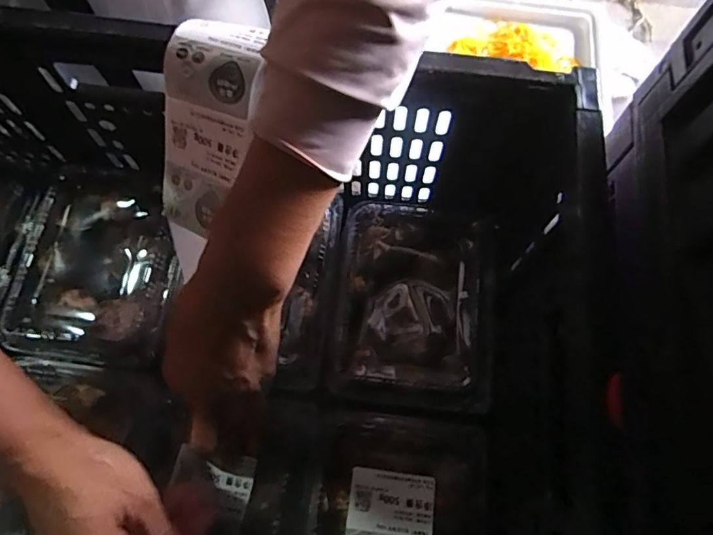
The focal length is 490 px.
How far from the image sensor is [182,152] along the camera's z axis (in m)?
0.328

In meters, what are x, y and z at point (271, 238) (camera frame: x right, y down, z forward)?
(-0.045, -0.015, 0.262)

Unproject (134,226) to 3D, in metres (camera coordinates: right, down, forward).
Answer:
(-0.201, -0.037, 0.446)

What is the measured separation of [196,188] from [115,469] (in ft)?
0.579

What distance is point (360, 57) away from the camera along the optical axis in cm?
22.3

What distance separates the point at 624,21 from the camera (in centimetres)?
148.1

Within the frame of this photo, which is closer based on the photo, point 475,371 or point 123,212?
point 475,371

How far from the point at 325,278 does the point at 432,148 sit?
139 mm

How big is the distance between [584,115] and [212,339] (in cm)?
25.3

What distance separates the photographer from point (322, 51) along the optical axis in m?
0.222

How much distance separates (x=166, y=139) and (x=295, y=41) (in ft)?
0.476

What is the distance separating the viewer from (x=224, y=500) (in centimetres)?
35.3

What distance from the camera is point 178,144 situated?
326 mm

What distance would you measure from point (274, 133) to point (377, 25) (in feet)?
0.227

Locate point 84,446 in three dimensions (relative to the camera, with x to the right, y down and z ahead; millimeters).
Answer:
(-153, 100, 276)

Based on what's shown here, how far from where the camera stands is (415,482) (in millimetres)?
352

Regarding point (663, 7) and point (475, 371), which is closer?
point (475, 371)

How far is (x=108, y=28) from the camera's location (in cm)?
31.1

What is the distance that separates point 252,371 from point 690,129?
0.891 feet

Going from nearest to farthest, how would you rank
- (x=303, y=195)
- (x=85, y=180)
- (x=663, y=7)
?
(x=303, y=195) < (x=85, y=180) < (x=663, y=7)

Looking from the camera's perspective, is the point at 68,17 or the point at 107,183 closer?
the point at 68,17

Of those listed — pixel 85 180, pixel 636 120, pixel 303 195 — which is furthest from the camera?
pixel 85 180

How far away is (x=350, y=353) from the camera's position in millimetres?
389
